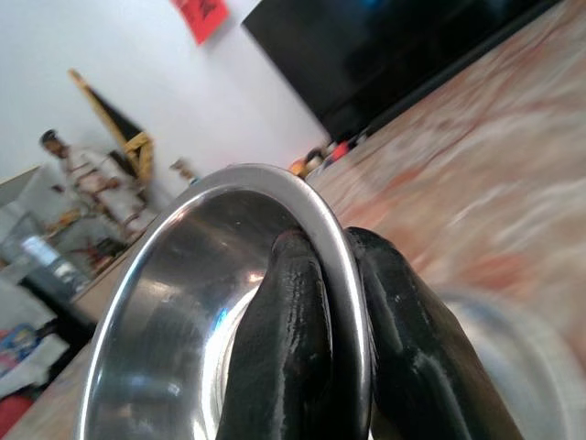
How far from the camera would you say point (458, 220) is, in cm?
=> Approx. 36.3 cm.
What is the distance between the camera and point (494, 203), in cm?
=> Approx. 34.3 cm.
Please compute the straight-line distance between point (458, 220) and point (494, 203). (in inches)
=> Approx. 1.4 in.
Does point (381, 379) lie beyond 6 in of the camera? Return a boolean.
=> False
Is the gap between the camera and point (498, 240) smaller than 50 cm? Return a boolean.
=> True
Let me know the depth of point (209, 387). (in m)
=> Approx. 0.152 m.
